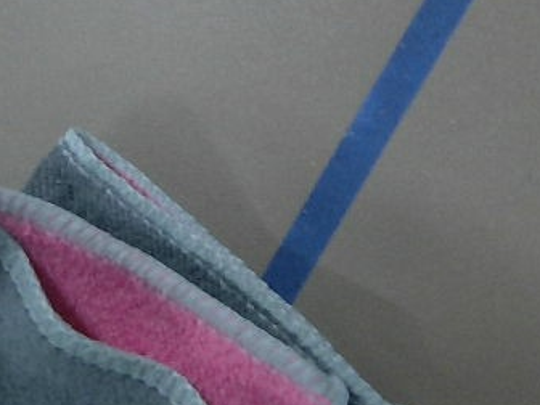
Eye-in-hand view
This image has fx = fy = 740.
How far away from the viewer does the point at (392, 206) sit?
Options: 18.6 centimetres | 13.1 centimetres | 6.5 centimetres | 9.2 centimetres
18.6 centimetres
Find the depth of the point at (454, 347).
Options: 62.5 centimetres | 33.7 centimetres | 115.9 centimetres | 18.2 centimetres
18.2 centimetres
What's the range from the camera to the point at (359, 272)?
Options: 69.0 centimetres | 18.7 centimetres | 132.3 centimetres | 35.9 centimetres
18.7 centimetres
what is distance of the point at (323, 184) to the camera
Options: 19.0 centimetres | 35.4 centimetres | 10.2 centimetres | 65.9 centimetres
19.0 centimetres
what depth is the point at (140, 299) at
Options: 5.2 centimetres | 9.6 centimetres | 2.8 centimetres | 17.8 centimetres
17.8 centimetres
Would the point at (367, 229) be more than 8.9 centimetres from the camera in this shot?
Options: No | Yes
Yes
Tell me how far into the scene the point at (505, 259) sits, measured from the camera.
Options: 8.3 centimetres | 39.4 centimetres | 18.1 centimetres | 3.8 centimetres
18.1 centimetres
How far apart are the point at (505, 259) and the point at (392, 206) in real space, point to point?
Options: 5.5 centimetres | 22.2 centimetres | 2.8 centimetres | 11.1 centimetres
2.8 centimetres
